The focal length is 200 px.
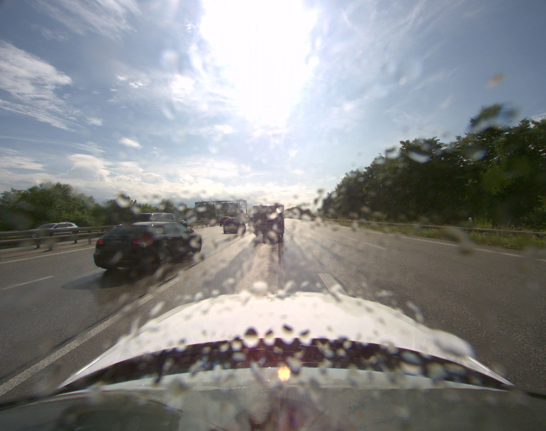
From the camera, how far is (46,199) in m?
31.9

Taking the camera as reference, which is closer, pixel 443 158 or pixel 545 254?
pixel 545 254

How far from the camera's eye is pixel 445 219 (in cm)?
1597

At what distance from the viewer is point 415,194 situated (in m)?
21.0

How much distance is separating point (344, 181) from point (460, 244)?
2931cm

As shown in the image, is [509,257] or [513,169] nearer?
[509,257]

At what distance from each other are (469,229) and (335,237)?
728 cm

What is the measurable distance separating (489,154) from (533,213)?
8007mm

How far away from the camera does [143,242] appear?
5398mm

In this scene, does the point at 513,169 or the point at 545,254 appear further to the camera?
the point at 513,169

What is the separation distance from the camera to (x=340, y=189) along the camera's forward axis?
128ft

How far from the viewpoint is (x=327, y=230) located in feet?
67.7

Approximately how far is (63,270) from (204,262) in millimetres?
3923

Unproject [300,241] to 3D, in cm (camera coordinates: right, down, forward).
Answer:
(143, 161, 1234)

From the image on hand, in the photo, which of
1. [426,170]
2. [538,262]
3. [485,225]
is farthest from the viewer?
[426,170]

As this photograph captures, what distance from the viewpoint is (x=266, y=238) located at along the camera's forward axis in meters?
14.4

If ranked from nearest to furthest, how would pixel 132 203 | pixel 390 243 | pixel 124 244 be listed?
pixel 124 244 < pixel 390 243 < pixel 132 203

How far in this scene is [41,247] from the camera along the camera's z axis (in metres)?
11.2

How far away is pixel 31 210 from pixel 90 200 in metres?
25.1

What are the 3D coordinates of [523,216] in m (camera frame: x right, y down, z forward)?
(13.83, 0.15, 11.45)

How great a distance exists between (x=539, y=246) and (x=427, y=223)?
10.2 meters

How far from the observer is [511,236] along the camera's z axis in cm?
899

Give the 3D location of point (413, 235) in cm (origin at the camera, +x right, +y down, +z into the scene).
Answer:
(1019, 154, 1524)
